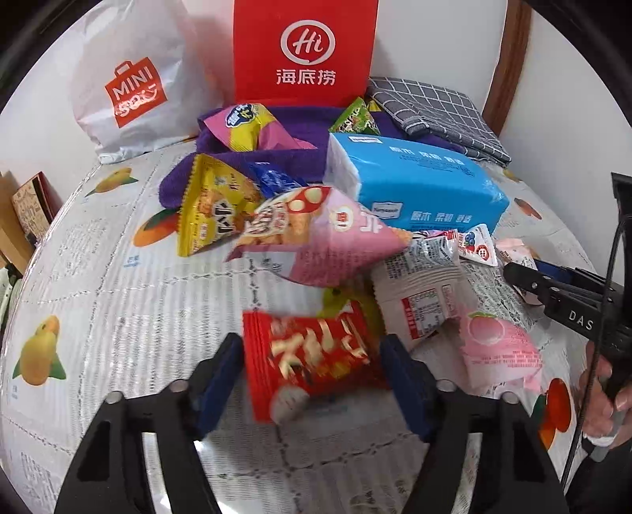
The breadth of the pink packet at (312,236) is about 7.2cm.
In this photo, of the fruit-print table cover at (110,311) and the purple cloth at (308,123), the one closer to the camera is the fruit-print table cover.
